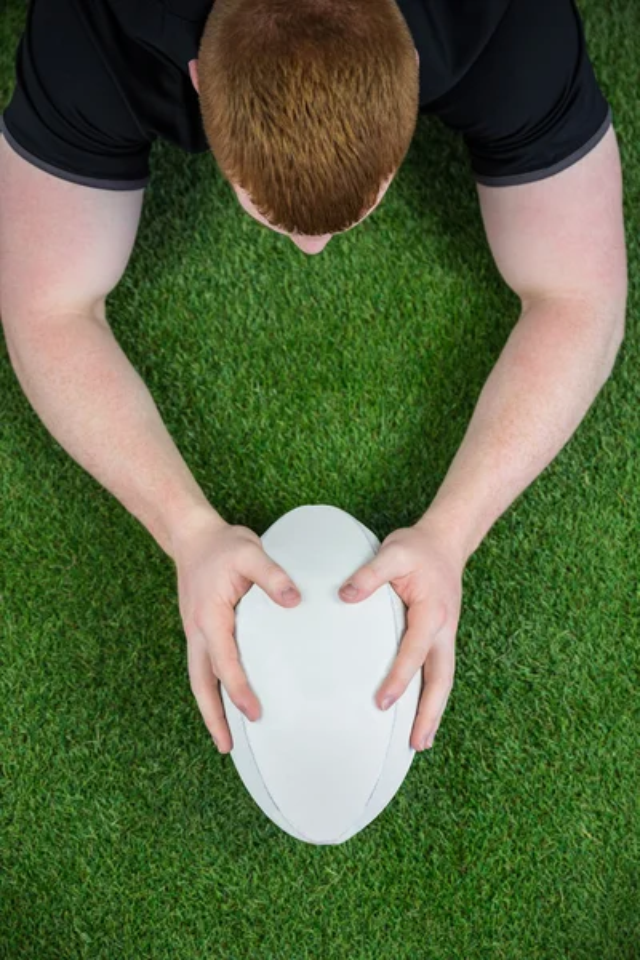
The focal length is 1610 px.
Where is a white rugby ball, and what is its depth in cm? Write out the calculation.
Pixel: (320, 685)
Endpoints: (317, 506), (324, 842)
Apparent span = √((324 - 317)² + (842 - 506)²) = 336 px
Physical span ≈ 27.5 cm
Depth = focal length × physical span / apparent span = 1610 × 27.5 / 336 = 131.8 cm
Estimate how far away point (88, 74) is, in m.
1.311
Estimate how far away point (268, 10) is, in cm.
110.6
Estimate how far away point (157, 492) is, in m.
1.411
